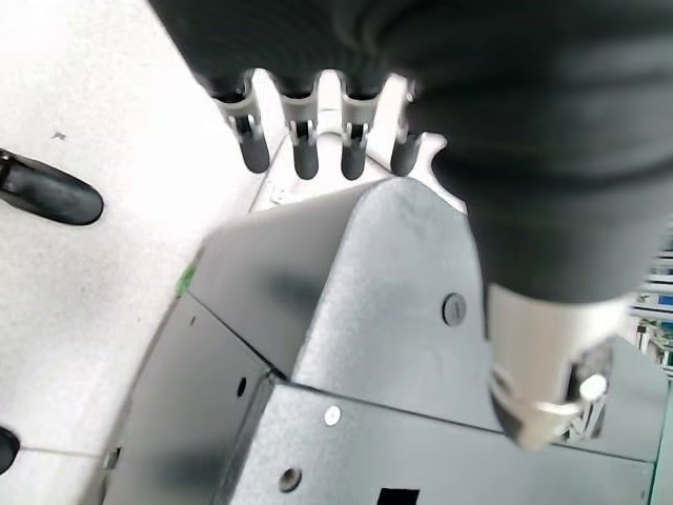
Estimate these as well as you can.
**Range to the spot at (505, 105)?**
49mm

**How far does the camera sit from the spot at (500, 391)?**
82mm

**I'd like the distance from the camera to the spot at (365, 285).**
166mm

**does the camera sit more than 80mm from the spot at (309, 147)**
Yes

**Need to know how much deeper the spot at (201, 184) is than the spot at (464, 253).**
327mm

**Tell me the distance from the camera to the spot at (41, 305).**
435mm

